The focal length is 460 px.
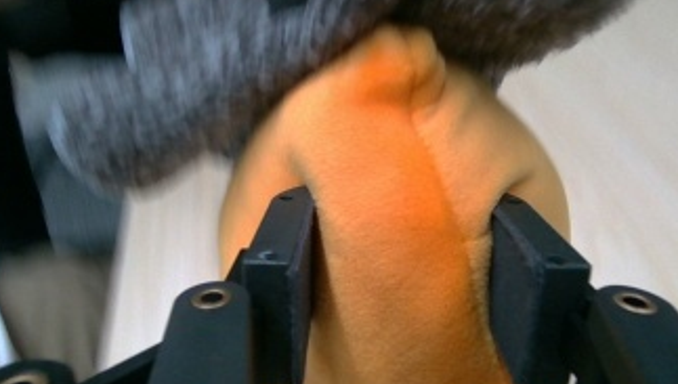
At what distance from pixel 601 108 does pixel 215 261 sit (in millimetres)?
276

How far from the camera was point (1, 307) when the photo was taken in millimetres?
288

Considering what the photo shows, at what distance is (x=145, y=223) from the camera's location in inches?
9.83

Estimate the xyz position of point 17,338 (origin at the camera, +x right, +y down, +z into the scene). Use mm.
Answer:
(-194, 89, 280)

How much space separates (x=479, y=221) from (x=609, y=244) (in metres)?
0.189

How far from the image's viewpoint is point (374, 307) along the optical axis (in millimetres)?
79

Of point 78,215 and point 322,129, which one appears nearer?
point 322,129

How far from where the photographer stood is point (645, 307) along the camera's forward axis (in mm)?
64

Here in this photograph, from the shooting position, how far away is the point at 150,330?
20.7 centimetres

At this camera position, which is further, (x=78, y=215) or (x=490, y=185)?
(x=78, y=215)

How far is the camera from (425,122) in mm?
87

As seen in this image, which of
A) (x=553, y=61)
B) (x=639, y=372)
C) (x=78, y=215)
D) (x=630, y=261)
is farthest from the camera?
(x=78, y=215)

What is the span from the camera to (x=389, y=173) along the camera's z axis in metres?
0.081

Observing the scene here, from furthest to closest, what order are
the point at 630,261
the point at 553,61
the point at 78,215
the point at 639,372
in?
the point at 78,215 > the point at 553,61 > the point at 630,261 > the point at 639,372

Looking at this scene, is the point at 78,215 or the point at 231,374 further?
the point at 78,215

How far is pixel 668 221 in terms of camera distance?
0.244 metres

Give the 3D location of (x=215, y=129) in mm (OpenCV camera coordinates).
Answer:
(-30, -15, 111)

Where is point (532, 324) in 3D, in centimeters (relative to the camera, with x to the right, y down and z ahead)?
(3.0, 2.1, 7.1)

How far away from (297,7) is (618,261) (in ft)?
0.715

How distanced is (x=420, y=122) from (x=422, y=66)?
11 millimetres

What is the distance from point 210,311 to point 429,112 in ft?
0.174

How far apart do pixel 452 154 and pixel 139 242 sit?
0.202 meters

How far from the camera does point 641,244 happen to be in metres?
0.234
